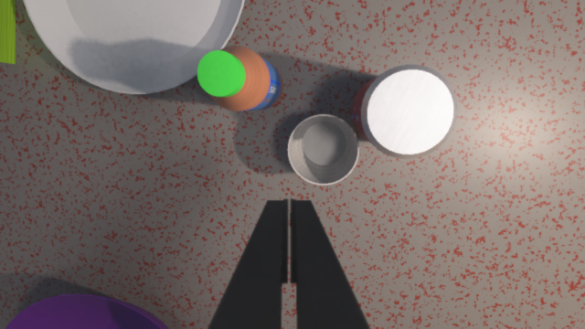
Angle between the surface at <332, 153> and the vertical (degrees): 90 deg
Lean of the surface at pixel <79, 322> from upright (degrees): 42 deg
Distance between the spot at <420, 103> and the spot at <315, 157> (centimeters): 15 cm
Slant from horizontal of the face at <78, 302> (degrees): 50 deg
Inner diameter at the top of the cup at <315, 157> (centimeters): 6 cm
